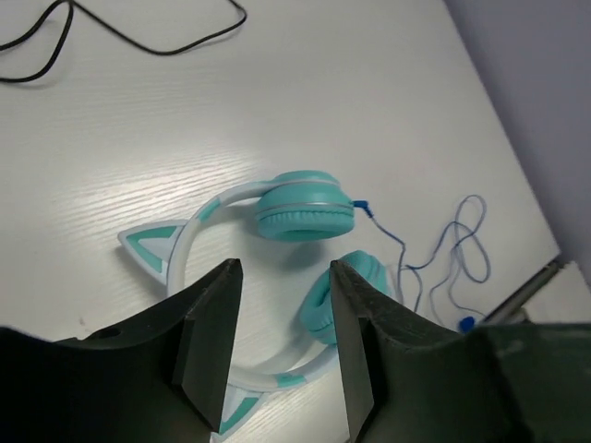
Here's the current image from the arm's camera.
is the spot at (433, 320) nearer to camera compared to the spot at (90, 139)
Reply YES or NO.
NO

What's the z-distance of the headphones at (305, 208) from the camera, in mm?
290

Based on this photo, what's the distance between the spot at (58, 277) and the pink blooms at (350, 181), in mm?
no pink blooms in view

